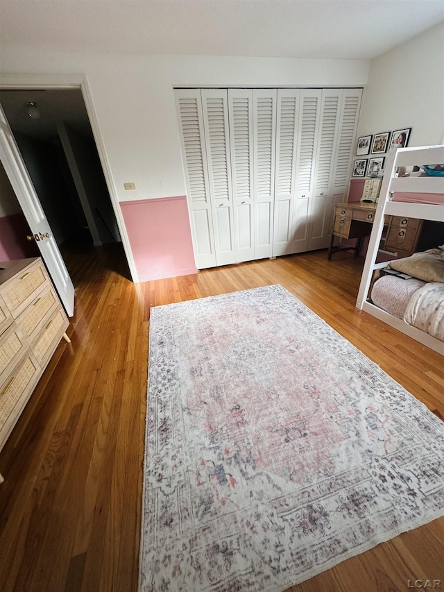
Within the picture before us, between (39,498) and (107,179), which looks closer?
(39,498)

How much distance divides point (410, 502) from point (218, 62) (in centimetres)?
374

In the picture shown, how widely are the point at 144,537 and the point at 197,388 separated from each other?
708 millimetres

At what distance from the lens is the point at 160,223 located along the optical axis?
2.87m

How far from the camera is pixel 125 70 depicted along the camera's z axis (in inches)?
88.7

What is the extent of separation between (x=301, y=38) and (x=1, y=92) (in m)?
3.32

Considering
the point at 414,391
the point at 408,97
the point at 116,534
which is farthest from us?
the point at 408,97

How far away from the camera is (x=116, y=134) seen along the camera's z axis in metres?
2.43

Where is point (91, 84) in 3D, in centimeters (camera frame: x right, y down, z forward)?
(-127, -206, 222)

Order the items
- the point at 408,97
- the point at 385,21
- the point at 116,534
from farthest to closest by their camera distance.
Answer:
the point at 408,97 > the point at 385,21 > the point at 116,534

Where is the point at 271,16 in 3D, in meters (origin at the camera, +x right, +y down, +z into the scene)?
(0.40, -2.26, 1.84)

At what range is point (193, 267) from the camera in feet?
10.6

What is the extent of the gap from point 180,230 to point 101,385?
2057mm

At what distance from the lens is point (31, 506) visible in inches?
39.4

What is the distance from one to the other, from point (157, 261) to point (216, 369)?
6.31ft

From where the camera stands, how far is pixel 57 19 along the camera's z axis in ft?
5.57

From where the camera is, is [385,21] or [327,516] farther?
[385,21]

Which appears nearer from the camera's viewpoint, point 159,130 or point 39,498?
point 39,498

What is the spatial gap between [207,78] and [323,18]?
3.76 ft

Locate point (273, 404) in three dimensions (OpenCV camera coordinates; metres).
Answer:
(0.31, 0.65, 1.36)

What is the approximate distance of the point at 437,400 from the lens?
1319mm

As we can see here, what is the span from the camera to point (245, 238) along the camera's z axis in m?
3.34

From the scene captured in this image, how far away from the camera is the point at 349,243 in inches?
140
